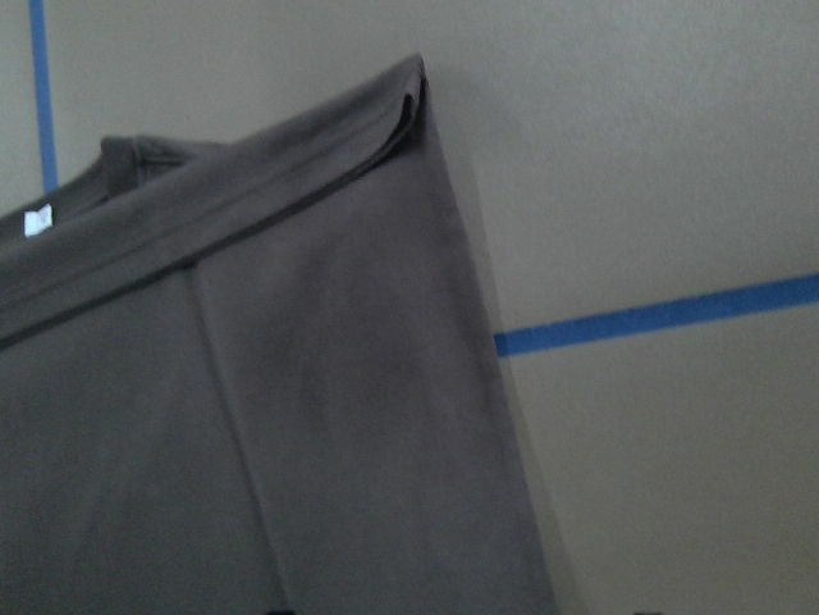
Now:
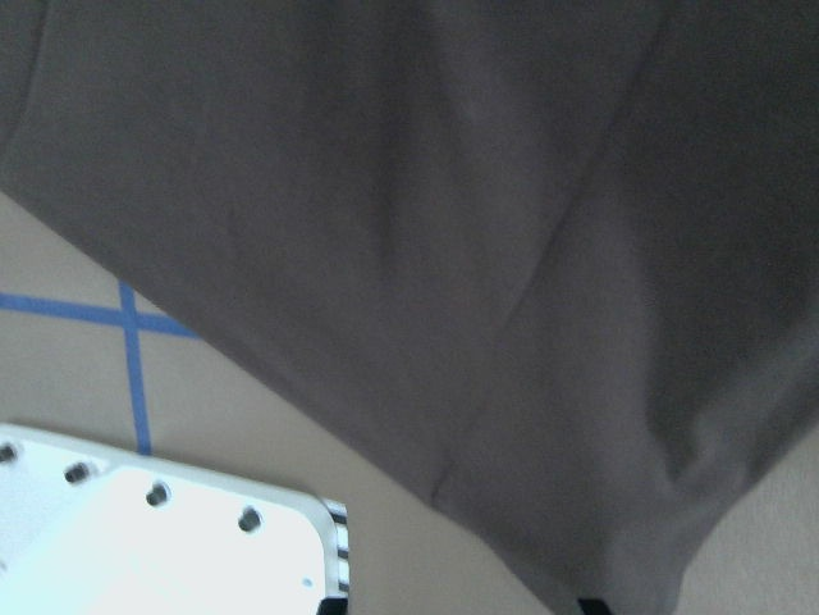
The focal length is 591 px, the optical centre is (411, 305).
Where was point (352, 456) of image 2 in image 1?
out of view
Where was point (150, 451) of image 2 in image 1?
out of view
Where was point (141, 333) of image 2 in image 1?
out of view
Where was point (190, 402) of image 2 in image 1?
out of view
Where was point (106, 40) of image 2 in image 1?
out of view
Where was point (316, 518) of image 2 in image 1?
out of view
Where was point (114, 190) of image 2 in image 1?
out of view
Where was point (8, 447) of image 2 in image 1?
out of view
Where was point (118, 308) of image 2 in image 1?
out of view
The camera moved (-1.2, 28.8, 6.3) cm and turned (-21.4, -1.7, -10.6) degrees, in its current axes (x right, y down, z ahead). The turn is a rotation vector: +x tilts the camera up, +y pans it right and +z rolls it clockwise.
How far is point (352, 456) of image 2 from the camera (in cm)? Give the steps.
Same point in image 1: out of view, so can't triangulate
Depth by eye ≈ 28.4 cm
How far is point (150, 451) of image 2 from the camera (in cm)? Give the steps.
Same point in image 1: out of view, so can't triangulate
Depth by eye ≈ 33.3 cm
